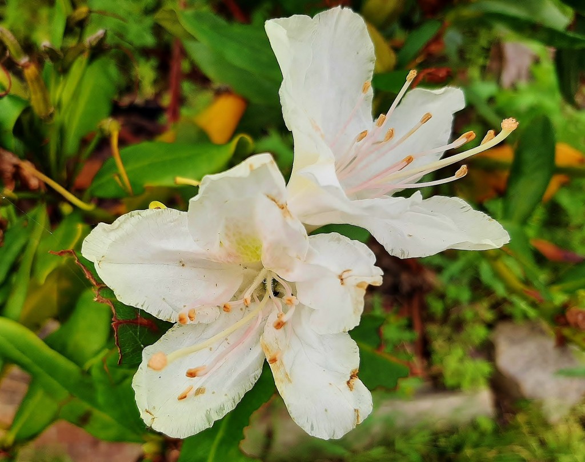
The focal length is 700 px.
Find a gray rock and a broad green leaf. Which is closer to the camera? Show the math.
Gray rock: pixel (369, 433), depth: about 27.5 cm
Broad green leaf: pixel (166, 164), depth: about 18.0 cm
Compare the depths: 18.0 < 27.5
Closer to the camera: broad green leaf
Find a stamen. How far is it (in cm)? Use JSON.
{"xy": [460, 156], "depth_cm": 13.8}
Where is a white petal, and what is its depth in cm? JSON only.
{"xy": [429, 226], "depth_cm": 13.8}
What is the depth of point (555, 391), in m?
0.307
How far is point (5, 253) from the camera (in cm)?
17.1
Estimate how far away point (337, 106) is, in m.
0.147
